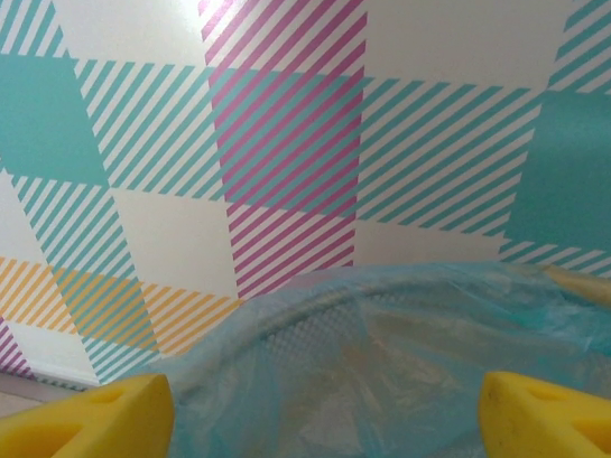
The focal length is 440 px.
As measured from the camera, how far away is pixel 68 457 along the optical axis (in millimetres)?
61

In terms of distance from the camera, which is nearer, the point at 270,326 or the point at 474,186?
the point at 270,326

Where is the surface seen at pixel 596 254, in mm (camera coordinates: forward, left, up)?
(245, -167, -15)

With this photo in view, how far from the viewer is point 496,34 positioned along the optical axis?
19.8 cm

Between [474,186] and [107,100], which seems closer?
[474,186]

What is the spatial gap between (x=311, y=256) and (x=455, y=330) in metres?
0.14

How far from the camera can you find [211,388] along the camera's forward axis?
13.5 cm

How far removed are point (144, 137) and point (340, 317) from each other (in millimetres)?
186

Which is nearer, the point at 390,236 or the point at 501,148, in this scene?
the point at 501,148

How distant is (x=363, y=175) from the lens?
0.838 feet

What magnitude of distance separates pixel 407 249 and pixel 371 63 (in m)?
0.12

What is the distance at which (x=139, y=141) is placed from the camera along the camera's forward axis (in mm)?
284

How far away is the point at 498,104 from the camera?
21.4 cm

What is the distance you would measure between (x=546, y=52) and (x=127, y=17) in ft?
0.70

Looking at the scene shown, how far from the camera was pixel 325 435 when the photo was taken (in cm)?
15.5

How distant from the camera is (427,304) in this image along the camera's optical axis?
17.3 cm

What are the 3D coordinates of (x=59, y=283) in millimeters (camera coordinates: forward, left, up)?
(391, 216, -48)

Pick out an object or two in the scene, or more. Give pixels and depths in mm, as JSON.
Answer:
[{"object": "bin", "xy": [434, 375], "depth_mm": 166}]
